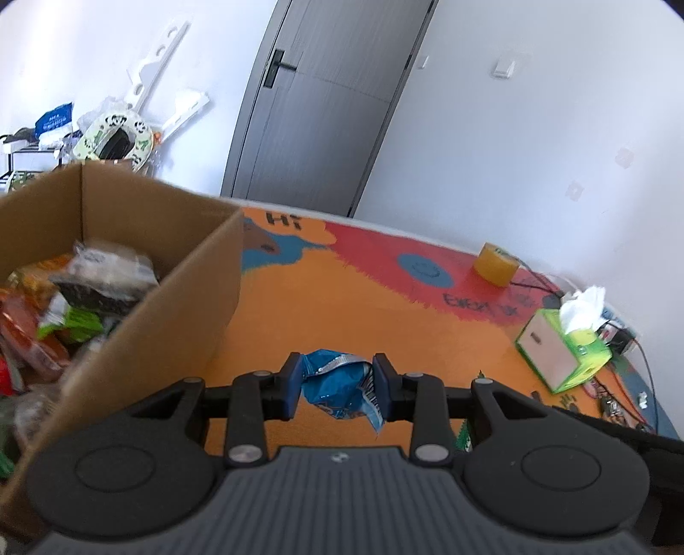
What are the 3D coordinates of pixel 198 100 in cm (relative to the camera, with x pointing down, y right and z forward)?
(-93.6, -71.1, 129.4)

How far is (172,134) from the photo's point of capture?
1.405 m

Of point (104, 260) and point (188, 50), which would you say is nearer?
point (104, 260)

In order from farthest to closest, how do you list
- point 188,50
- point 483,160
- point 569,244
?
1. point 188,50
2. point 483,160
3. point 569,244

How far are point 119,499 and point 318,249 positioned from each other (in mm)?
370

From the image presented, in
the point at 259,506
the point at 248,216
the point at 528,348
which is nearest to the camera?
the point at 259,506

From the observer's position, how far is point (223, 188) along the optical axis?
1.707 metres

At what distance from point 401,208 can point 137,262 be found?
4.892ft

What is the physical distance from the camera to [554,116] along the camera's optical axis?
2.402 ft

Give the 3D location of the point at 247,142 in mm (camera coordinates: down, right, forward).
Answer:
(-795, -508, 1593)

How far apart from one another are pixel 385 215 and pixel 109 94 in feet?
5.560

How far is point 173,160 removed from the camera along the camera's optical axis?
4.920 feet

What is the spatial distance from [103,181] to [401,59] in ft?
6.234

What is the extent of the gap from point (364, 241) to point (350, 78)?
1523 mm

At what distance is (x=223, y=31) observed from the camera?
1.167 meters

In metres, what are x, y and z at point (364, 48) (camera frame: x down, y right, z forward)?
(-1.331, 0.142, 1.422)

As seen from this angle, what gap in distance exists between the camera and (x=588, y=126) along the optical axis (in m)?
0.623

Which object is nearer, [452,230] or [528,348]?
[528,348]

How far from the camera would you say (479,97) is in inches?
41.30

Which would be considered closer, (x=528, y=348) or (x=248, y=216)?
(x=528, y=348)

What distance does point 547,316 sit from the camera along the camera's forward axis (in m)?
0.321

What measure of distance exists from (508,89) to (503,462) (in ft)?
4.260

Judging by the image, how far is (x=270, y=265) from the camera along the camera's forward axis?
0.332 meters
